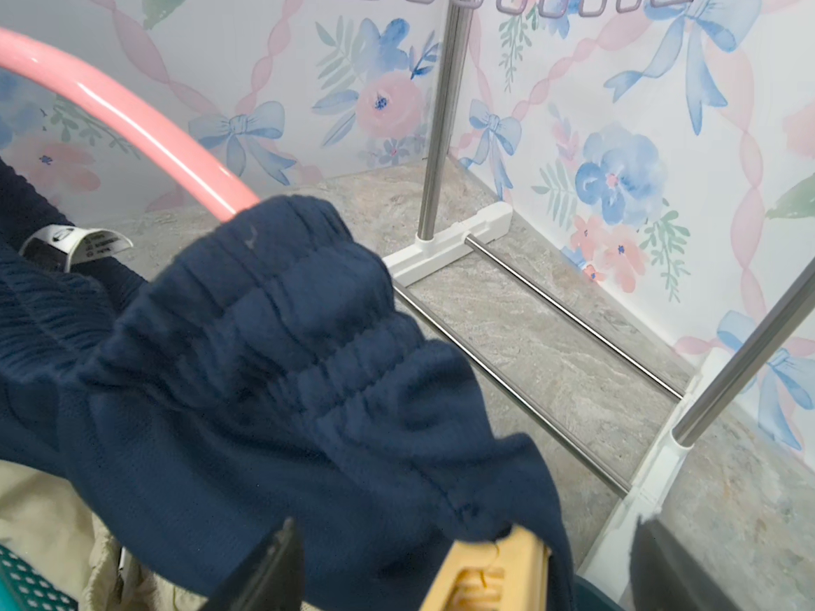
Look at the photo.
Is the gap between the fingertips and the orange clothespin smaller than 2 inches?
yes

